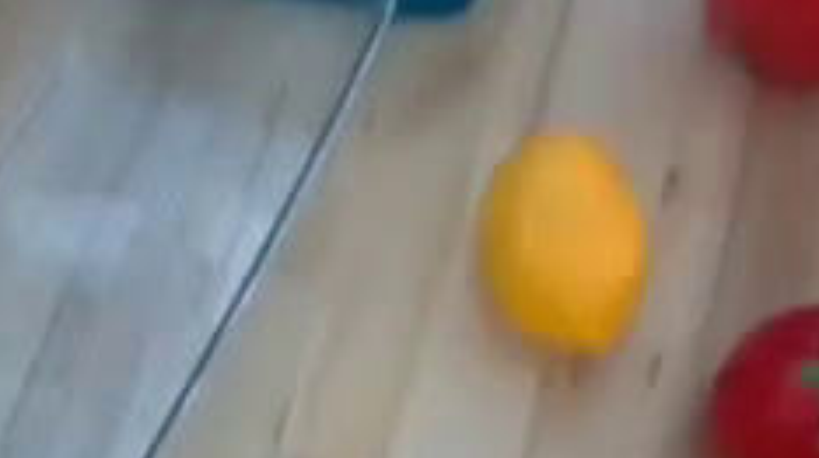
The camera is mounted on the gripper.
**If you kept only the pixel columns with index above width / 2, would the yellow lemon still be visible?
A: no
B: yes**
B

**Which half of the photo could be discarded by mistake without losing the yellow lemon, right or left?
A: left
B: right**
A

